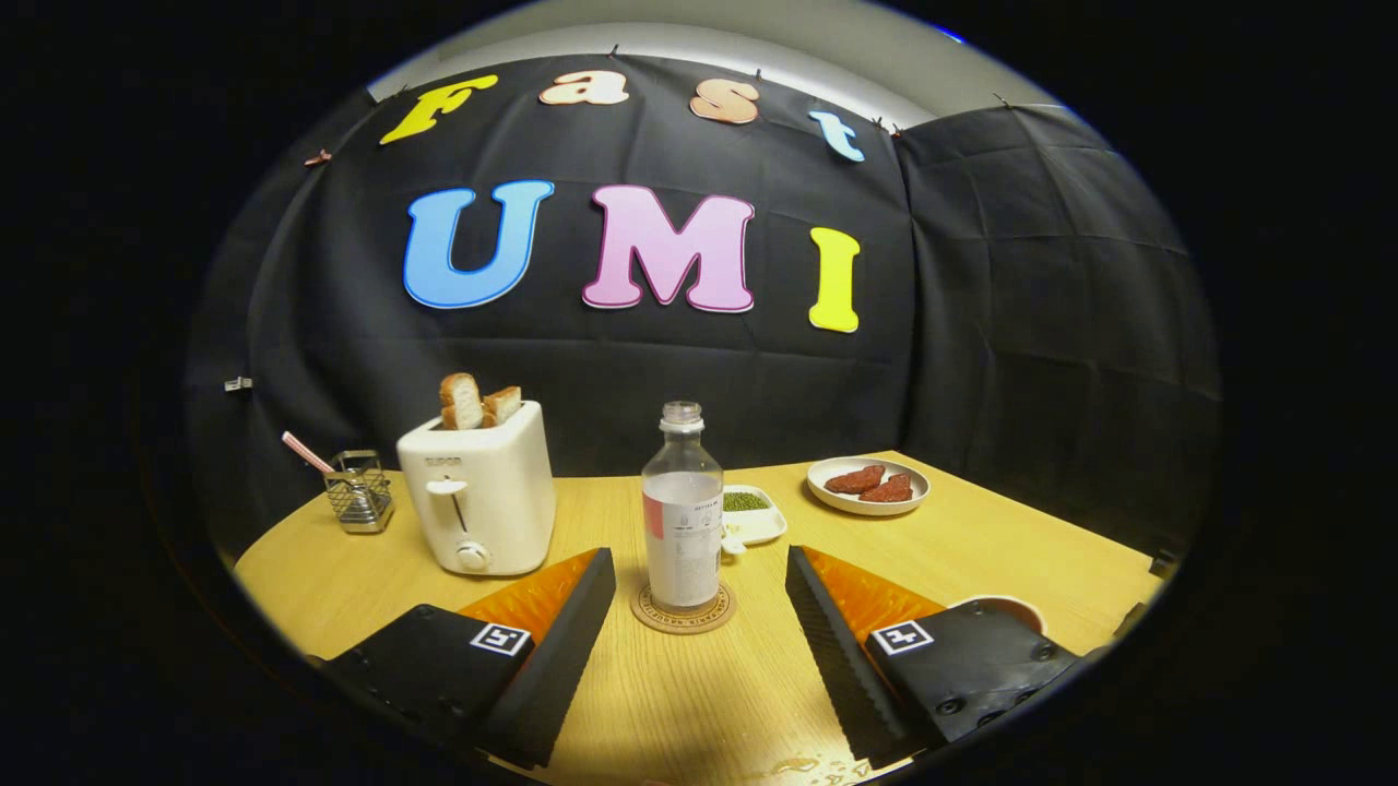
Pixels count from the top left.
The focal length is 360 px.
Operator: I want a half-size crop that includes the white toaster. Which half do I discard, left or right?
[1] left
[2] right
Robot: [2] right
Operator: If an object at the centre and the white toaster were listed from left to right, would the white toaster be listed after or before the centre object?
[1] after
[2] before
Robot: [2] before
